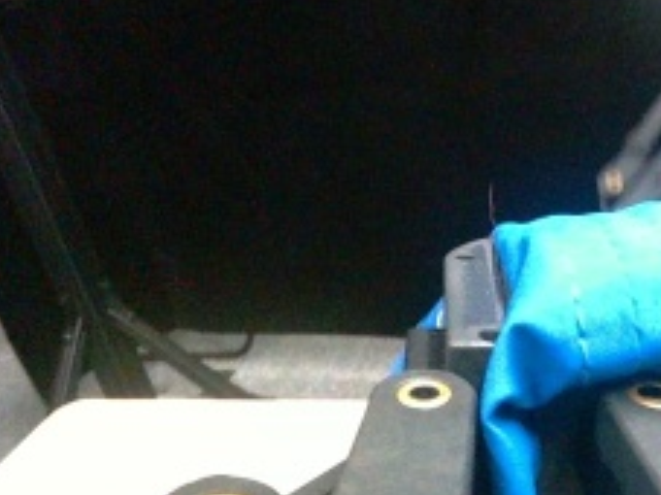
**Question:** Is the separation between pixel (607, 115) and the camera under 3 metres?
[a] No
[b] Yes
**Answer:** [b] Yes

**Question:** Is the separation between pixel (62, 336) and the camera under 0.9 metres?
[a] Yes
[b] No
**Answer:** [b] No

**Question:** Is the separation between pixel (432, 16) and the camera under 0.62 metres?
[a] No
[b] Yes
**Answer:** [a] No

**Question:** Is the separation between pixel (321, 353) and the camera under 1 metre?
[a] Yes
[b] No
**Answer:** [b] No

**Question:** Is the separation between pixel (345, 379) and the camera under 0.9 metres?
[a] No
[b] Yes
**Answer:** [a] No

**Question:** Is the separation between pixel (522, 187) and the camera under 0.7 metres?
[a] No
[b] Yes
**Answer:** [a] No

